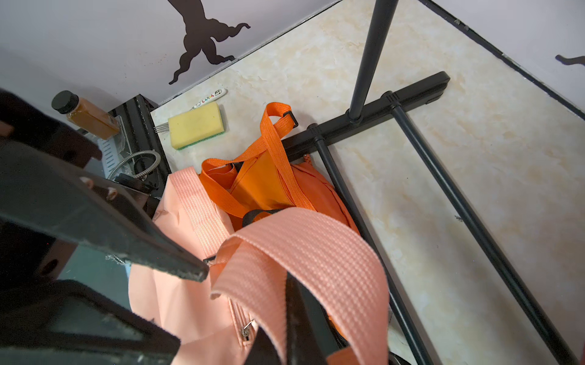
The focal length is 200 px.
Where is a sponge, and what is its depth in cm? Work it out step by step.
Pixel: (194, 125)
Edges: (169, 135), (221, 115)
Span in pixels = √((221 - 169)² + (135 - 115)²) = 56 px
Real span ≈ 12.1 cm
Distance from the camera = focal length · real span / span in pixels = 200 · 12.1 / 56 = 43.2 cm
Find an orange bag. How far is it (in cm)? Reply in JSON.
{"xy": [268, 183], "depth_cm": 34.3}
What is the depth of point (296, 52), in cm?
50.1
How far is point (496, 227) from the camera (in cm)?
33.3
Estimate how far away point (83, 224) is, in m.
0.075
